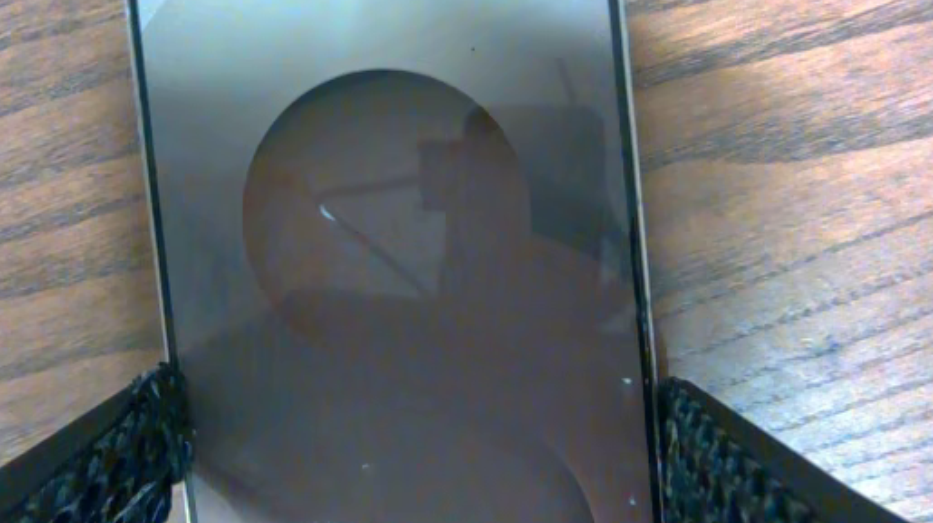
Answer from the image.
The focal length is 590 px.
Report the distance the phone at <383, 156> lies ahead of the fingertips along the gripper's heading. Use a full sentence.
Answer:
For the fingertips to be even with the phone at <383, 156>, the arm must advance 16mm.
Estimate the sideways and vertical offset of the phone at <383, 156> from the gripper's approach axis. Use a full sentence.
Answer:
To line the gripper up with the phone at <383, 156> in its own frame, it should move 5mm to the left and 39mm up.
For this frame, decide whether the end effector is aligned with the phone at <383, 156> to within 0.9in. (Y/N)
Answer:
N
